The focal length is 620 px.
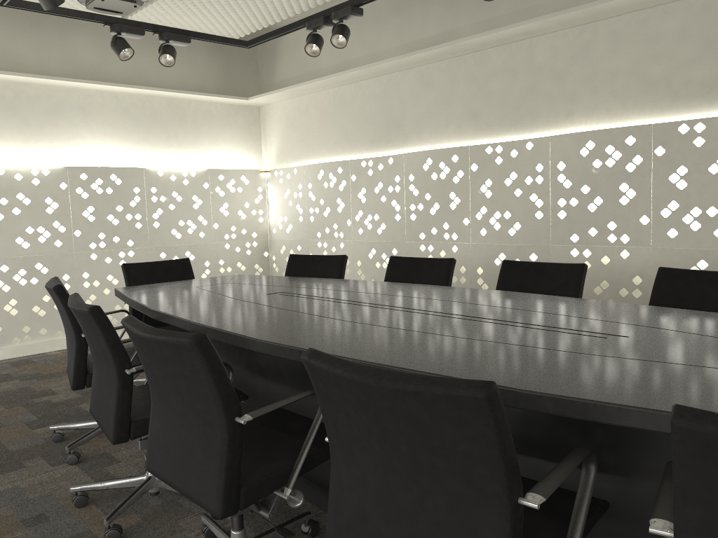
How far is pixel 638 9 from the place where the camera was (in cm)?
330

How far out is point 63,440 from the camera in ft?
9.43

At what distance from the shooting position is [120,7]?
146 inches

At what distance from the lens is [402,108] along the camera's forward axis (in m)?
4.63

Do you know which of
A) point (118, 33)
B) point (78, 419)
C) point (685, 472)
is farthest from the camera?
point (118, 33)

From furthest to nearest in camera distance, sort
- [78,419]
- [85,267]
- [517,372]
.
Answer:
[85,267] → [78,419] → [517,372]

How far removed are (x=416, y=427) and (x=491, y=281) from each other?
3164 millimetres

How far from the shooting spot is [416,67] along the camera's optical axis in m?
4.50

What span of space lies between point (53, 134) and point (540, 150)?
11.7 feet

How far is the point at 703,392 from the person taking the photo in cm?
117

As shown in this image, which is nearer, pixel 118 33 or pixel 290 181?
pixel 118 33

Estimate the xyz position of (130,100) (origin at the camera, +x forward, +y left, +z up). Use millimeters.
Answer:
(5121, 1880, 1389)

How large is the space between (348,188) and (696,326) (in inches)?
140

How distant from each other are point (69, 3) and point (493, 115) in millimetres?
3021

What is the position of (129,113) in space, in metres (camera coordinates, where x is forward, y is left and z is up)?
(5.12, 1.89, 1.28)

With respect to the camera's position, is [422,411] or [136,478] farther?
[136,478]

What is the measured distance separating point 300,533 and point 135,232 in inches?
145

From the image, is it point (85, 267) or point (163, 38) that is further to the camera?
point (85, 267)

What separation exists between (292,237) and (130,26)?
2539 mm

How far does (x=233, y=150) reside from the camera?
5.80 meters

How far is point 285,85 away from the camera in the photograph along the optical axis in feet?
18.5

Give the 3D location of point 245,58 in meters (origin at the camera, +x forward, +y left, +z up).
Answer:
(5.84, 1.07, 1.98)

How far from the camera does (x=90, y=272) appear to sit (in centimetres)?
484
